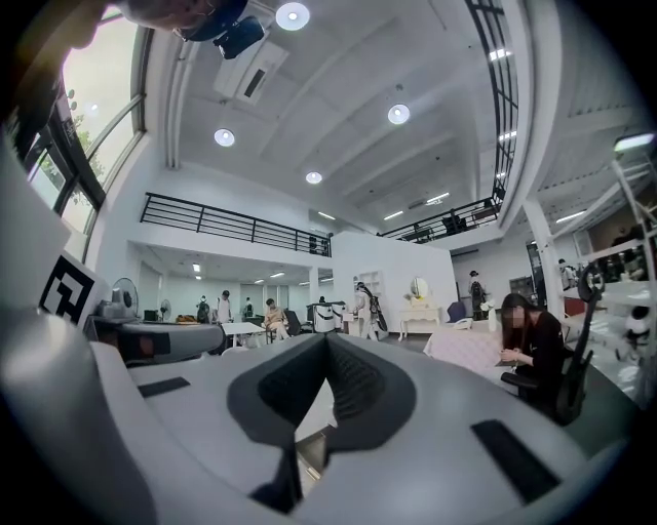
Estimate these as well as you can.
Along the camera's viewing axis, the spot at pixel [472, 264] is 3.79 m out.
The vector from the spot at pixel [464, 273] to the spot at pixel [360, 217] has a length of 5.11 m.
The estimated distance from the spot at pixel [236, 255] to the spot at pixel [449, 236] is 5.96 m.
The depth offset of the spot at pixel [360, 217] relative to the spot at pixel [324, 327] is 3.48 m.
Seen from the camera, the spot at pixel [236, 255] lies at a depth of 3.53 m.
The photo places the spot at pixel [449, 236] at a depth of 3.91 m.
The camera sees the spot at pixel [366, 153] at a depth of 4.47 m.
The spot at pixel [464, 273] lies at roughly 3.96 m from the camera.
